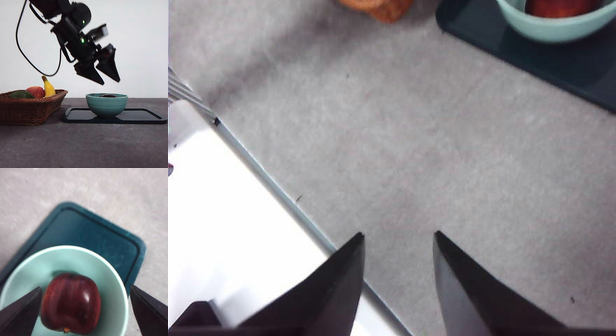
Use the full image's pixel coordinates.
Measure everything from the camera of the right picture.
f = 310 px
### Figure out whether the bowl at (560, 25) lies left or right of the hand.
Right, as far as I can tell.

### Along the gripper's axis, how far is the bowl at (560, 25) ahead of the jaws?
That'd be 16.7 centimeters.

